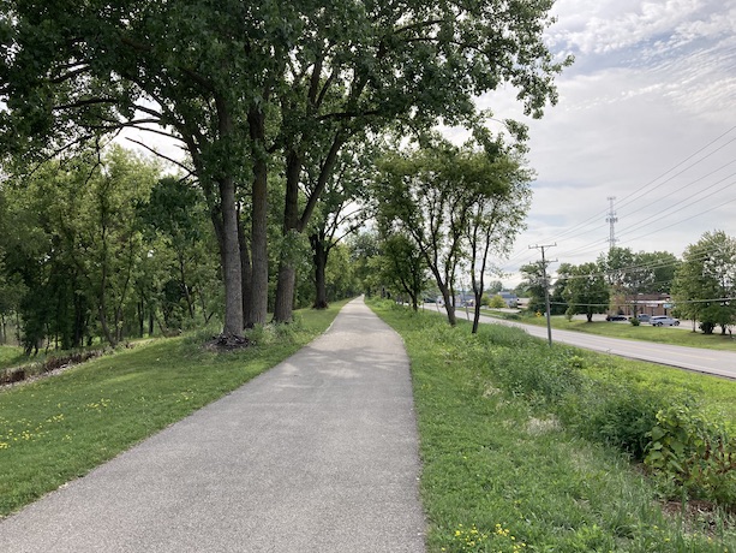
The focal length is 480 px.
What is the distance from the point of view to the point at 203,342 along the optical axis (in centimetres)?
1452

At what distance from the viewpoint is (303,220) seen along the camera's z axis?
18641 mm

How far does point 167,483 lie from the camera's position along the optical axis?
4.58m

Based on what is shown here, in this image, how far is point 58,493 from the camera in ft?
14.5

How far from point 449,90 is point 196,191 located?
797cm

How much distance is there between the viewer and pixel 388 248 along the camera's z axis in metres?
36.6

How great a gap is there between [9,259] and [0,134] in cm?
2596

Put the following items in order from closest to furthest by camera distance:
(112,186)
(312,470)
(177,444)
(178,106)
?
1. (312,470)
2. (177,444)
3. (178,106)
4. (112,186)

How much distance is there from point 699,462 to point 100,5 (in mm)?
14169

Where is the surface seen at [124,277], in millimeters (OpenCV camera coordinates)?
(-15996, 39, 31438)

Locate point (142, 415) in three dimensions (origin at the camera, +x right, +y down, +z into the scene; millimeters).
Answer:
(-3330, 2046, 7066)

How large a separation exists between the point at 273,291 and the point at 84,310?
15267mm

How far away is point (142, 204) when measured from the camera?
1362cm

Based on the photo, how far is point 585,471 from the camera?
476 centimetres

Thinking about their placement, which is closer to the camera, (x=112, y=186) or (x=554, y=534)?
(x=554, y=534)

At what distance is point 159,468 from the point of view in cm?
500

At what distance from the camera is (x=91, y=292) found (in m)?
31.5

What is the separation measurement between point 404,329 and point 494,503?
62.2ft

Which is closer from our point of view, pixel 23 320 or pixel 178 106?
pixel 178 106

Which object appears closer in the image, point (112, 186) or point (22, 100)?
point (22, 100)

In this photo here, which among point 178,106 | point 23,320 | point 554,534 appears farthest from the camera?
point 23,320

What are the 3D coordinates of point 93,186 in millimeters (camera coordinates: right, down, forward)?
(-14565, -4738, 25375)

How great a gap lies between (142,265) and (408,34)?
22943 millimetres
